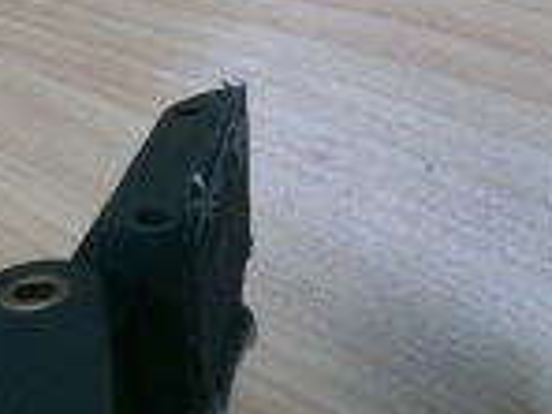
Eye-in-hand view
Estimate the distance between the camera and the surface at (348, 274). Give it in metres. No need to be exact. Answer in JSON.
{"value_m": 0.14}
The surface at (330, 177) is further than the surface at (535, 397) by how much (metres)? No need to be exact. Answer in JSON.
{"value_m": 0.02}
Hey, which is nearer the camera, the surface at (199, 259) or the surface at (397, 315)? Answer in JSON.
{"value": "surface at (199, 259)"}
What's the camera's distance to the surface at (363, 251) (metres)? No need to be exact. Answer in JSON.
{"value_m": 0.14}
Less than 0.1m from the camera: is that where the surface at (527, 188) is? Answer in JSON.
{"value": false}
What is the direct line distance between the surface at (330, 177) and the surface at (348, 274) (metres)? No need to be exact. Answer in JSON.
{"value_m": 0.02}
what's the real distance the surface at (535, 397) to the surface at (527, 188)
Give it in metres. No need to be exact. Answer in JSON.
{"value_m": 0.04}
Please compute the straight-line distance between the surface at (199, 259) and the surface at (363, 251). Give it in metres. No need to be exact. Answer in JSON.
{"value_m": 0.07}
